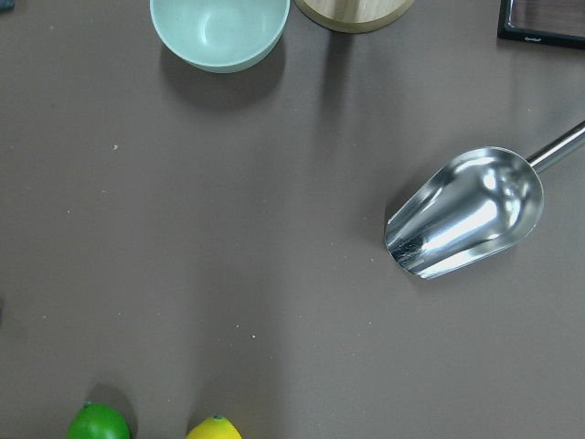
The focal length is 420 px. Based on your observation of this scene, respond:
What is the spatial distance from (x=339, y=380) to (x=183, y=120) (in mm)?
315

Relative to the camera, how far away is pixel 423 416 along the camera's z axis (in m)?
0.417

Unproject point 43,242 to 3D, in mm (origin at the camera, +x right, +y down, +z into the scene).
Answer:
(-265, 26, 448)

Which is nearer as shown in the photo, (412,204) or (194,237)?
(412,204)

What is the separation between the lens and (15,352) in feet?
1.439

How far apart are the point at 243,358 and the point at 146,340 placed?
0.102m

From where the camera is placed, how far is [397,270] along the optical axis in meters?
0.431

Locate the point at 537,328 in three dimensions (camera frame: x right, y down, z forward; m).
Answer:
(0.242, 0.110, 0.420)

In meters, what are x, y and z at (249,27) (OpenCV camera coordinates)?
(-0.047, -0.200, 0.444)

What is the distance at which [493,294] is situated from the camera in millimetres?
425

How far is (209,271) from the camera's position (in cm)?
43.8

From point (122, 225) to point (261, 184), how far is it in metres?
0.154

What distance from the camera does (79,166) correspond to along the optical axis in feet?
1.487

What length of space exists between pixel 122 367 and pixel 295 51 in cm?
37.7

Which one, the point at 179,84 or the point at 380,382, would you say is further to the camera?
the point at 179,84

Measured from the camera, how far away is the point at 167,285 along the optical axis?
0.438 metres

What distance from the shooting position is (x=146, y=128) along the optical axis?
0.454m

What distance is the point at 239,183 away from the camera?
17.52 inches

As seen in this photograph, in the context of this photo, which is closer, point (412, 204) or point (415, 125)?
point (412, 204)

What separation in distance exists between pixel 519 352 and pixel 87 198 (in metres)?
0.471

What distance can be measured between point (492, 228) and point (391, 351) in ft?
0.511
